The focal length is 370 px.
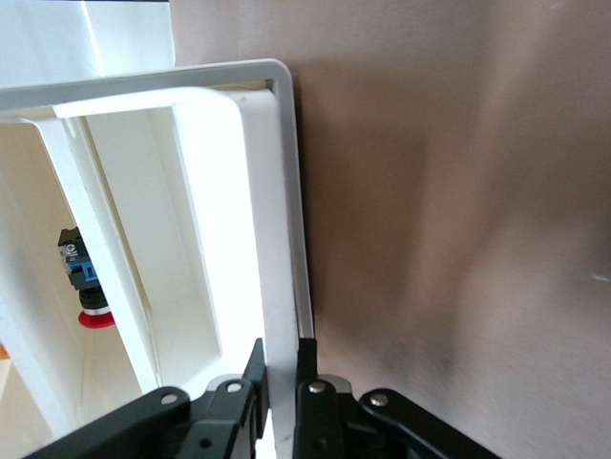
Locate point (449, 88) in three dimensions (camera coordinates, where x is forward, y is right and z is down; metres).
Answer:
(0.153, 0.059, -0.060)

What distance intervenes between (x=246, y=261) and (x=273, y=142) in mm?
127

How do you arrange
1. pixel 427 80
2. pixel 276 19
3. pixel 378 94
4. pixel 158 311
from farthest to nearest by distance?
pixel 158 311, pixel 276 19, pixel 378 94, pixel 427 80

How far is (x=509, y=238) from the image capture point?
0.14m

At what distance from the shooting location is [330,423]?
0.314ft

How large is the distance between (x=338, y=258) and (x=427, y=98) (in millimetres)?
143

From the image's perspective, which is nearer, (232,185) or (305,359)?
(305,359)

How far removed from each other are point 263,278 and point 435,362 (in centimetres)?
12.6

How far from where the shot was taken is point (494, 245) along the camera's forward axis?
152mm

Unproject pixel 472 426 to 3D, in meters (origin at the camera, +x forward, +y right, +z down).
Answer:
(0.190, 0.085, 0.099)

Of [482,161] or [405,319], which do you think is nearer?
[482,161]

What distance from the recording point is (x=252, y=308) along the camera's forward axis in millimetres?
219

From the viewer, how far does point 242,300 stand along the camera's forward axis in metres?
0.26

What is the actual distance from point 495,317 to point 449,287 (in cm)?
2.6

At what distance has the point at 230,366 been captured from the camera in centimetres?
40.3

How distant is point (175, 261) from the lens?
513mm

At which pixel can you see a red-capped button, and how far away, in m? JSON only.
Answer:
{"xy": [85, 295], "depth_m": 0.283}

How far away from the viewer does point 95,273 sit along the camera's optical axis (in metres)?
0.25
